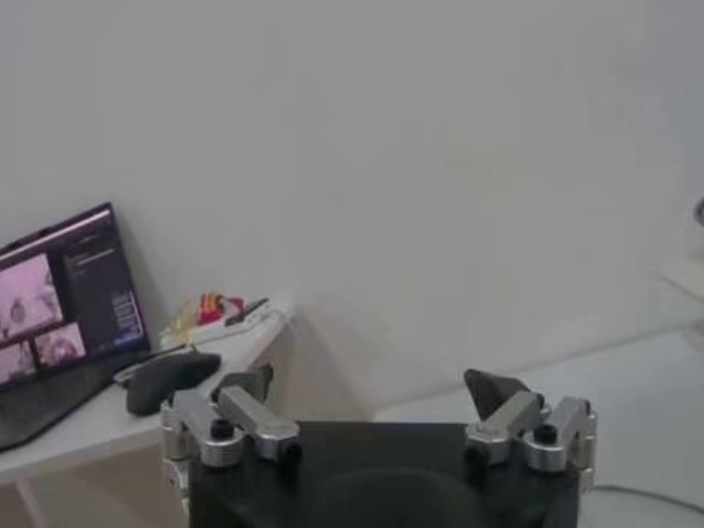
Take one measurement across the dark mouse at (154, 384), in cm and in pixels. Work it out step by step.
Real size ≈ 9.0 cm
Edge pixels: (127, 403), (203, 353)
Apparent size = sqrt((203 - 127)^2 + (403 - 353)^2) = 91 px
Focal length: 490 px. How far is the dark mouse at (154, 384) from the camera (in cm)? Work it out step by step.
Distance = focal length * real size / apparent size = 490 * 9.0 / 91 = 48.5 cm
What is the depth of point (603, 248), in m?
0.661
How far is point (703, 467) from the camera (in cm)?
43.3
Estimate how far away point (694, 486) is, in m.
0.418
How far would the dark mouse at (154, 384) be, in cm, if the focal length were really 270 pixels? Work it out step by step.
Distance = focal length * real size / apparent size = 270 * 9.0 / 91 = 26.7 cm
